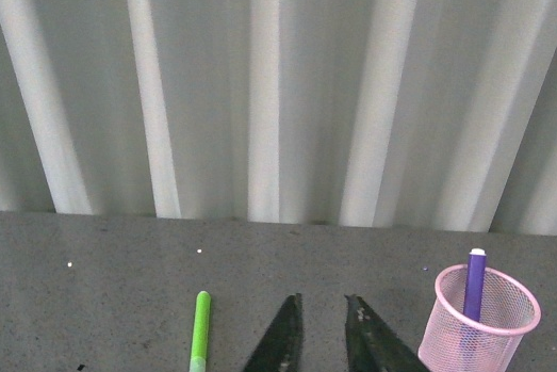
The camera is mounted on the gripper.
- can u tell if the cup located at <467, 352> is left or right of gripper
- right
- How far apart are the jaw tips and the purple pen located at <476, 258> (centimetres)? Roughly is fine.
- 35 cm
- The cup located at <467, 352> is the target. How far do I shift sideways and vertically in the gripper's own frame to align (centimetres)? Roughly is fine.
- right 16 cm, down 22 cm
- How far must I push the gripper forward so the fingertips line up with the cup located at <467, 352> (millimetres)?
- 191 mm
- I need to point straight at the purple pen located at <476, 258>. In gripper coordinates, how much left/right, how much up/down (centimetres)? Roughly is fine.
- right 18 cm, down 16 cm
